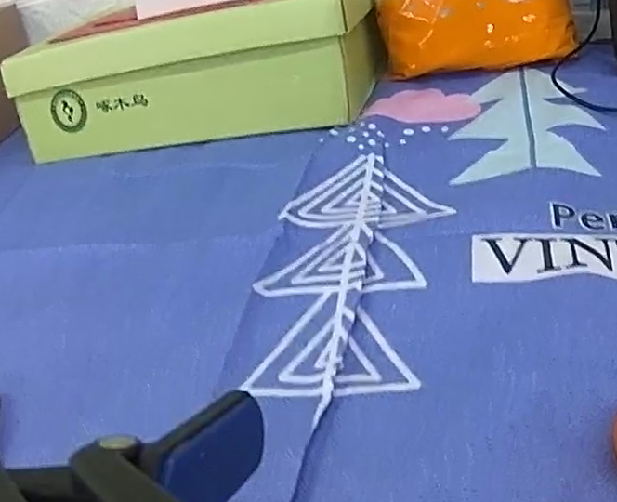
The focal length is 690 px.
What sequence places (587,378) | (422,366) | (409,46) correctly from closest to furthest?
(587,378) → (422,366) → (409,46)

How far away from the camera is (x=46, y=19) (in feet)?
2.153

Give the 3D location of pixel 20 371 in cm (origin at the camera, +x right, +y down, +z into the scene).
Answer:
(-15.4, 6.2, 34.0)

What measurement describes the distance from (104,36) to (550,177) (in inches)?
12.97

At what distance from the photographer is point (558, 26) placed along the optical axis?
477 millimetres

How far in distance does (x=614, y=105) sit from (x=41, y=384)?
1.276ft

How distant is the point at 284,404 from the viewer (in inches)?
11.16

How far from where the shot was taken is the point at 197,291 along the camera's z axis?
359 mm

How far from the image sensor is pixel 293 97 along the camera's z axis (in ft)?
1.544

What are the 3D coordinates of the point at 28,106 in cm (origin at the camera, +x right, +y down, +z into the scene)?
(-23.2, -11.1, 52.3)

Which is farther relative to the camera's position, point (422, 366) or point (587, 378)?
point (422, 366)

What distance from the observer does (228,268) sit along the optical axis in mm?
367

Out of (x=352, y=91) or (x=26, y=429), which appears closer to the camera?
(x=26, y=429)

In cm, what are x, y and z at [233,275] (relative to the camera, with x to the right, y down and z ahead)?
(-3.9, 1.3, 36.2)

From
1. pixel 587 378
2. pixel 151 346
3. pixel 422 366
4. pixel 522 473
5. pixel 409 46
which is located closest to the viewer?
pixel 522 473

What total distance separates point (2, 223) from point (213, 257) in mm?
199

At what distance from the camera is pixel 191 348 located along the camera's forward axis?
0.325 metres

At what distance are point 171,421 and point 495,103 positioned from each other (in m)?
0.308

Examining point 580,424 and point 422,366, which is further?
point 422,366

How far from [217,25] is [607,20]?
0.338 m

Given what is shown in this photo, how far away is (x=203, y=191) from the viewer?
44.4cm

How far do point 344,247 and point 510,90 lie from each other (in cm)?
19.8

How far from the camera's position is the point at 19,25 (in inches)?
25.50
